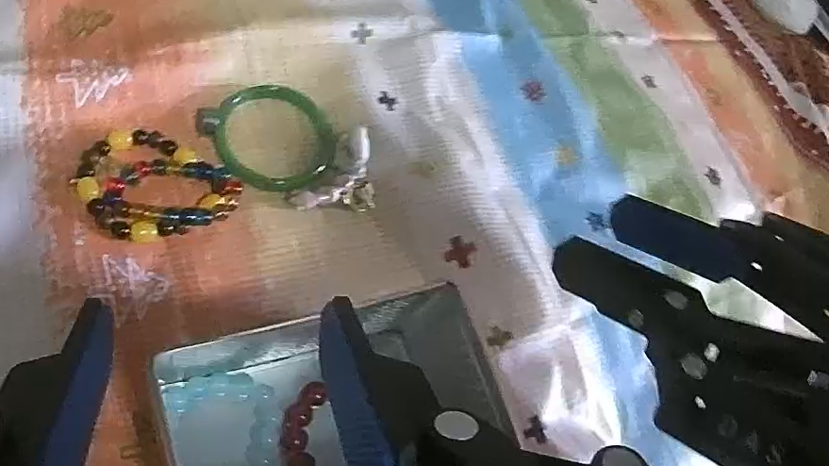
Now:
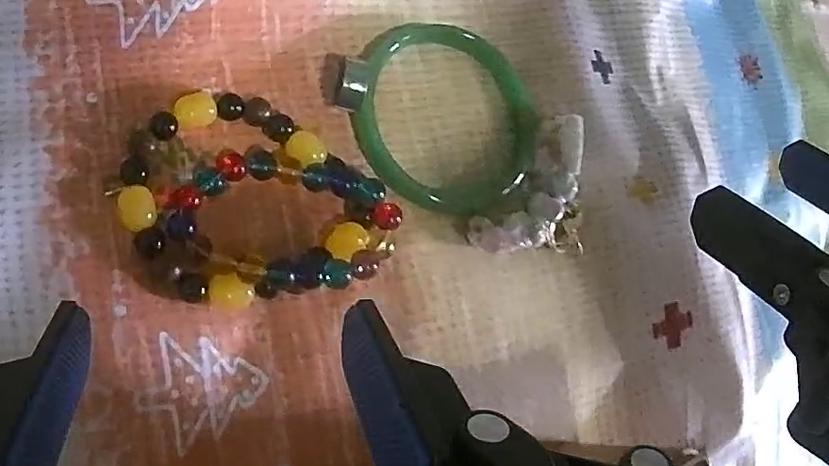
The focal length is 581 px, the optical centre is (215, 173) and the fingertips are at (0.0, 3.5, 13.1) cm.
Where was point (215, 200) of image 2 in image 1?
[133, 186]
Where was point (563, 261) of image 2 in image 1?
[363, 217]
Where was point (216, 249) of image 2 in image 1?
[133, 207]
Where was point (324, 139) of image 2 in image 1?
[197, 153]
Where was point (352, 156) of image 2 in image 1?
[214, 161]
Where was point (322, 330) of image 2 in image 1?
[200, 256]
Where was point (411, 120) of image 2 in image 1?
[251, 140]
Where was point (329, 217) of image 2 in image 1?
[201, 194]
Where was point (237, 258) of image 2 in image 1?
[145, 210]
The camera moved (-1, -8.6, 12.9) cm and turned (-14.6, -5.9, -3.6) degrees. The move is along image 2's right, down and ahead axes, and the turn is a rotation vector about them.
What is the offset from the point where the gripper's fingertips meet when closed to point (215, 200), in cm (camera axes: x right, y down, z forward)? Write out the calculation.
Same point in image 1: (133, 186)
Lens distortion: small
With the camera's turn undone = (133, 186) rotated by (14.6, 5.9, 3.6) degrees = (196, 33)
Disparity in y = 33 - 200 = -167 px
Pixels from centre = 33 - 173 = -140 px
Depth = (focal length × move down - pixels from centre × move ahead) / disparity = (581 × (-8.6) - (-140) × 12.9) / (-167) = (-4996.6 - (-1806)) / (-167) = -3190.6 / (-167) = 19.1 cm
Right of the camera = (x - centre x) × depth / focal length = (215 - 215) × 19.1 / 581 = 0.0 cm
Down from the camera = (y - centre y) × depth / focal length = (200 - 173) × 19.1 / 581 = 0.9 cm
From the fingertips = (right, down, depth) - fingertips = (0.0, 0.9, 19.1) - (0.0, 3.5, 13.1) = (0.0, -2.6, 6.0) cm
Between the fingers? no
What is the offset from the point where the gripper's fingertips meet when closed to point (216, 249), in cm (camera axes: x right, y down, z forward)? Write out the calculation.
Same point in image 1: (133, 207)
Lens distortion: small
With the camera's turn undone = (133, 207) rotated by (14.6, 5.9, 3.6) degrees = (195, 54)
Disparity in y = 54 - 249 = -195 px
Pixels from centre = 54 - 173 = -119 px
Depth = (focal length × move down - pixels from centre × move ahead) / disparity = (581 × (-8.6) - (-119) × 12.9) / (-195) = (-4996.6 - (-1535.1)) / (-195) = -3461.5 / (-195) = 17.8 cm
Right of the camera = (x - centre x) × depth / focal length = (216 - 215) × 17.8 / 581 = 0.0 cm
Down from the camera = (y - centre y) × depth / focal length = (249 - 173) × 17.8 / 581 = 2.3 cm
From the fingertips = (right, down, depth) - fingertips = (0.0, 2.3, 17.8) - (0.0, 3.5, 13.1) = (0.0, -1.2, 4.7) cm
Between the fingers? no
